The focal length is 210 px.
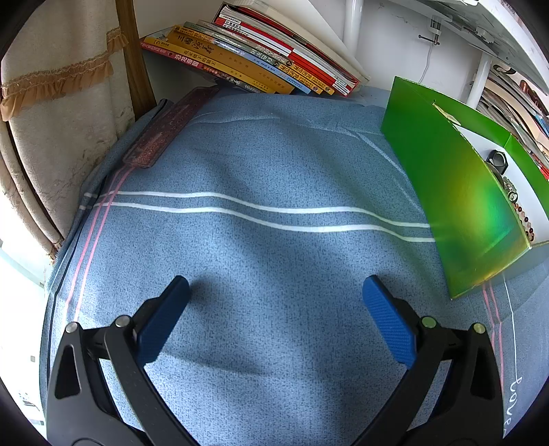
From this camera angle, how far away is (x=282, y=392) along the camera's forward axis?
0.251 feet

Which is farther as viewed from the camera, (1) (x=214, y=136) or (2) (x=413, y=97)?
(1) (x=214, y=136)

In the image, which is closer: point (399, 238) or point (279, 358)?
point (279, 358)

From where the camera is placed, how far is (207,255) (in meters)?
0.121

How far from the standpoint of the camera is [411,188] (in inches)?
6.26

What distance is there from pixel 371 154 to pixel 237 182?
129 millimetres

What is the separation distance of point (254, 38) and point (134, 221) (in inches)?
9.47

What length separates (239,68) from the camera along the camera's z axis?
0.223m

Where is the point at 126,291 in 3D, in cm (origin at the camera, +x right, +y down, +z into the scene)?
(-9.4, 4.7, 10.5)

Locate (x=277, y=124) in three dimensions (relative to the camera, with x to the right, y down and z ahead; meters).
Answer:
(0.003, -0.096, 0.203)

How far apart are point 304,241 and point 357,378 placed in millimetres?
87

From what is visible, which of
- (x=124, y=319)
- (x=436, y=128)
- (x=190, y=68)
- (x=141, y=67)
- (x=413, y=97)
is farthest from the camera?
(x=190, y=68)

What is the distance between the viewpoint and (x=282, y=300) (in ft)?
0.345

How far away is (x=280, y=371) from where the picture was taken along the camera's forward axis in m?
0.083

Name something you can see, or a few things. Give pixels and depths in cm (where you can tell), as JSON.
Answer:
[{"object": "blue striped cloth", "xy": [261, 165], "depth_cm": 16.6}, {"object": "dark ring", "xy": [497, 160]}, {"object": "beaded bracelet", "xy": [523, 214]}, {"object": "glossy green cardboard box", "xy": [456, 192]}]

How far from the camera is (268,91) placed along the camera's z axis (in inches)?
9.93

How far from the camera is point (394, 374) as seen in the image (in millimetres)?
76

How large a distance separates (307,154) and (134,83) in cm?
21.3
